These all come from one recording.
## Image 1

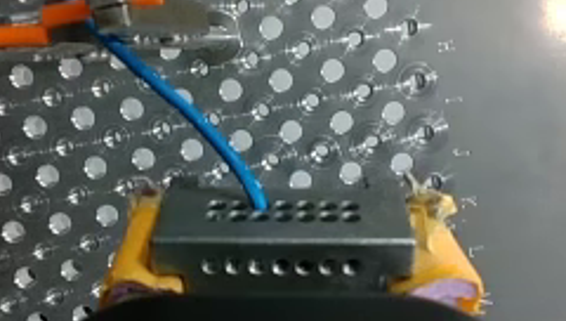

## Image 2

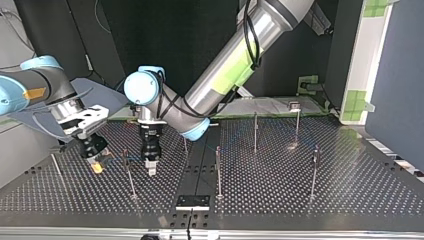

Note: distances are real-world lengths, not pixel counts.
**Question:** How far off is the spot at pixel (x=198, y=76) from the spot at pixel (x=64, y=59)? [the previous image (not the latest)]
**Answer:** approximately 2.1 inches

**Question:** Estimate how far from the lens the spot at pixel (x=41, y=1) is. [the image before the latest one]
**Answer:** approximately 11.4 inches

